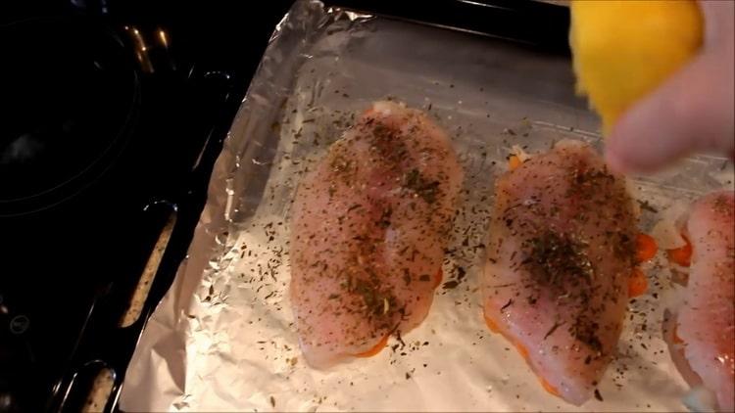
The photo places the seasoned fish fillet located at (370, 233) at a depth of 65.5 cm.
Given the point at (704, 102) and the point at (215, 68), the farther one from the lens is the point at (215, 68).
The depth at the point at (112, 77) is 67.2 cm.
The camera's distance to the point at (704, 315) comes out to 61.7 cm.
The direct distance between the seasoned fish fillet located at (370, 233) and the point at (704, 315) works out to 20.1 cm.
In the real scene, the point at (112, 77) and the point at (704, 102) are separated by 37.5 cm, point to point.
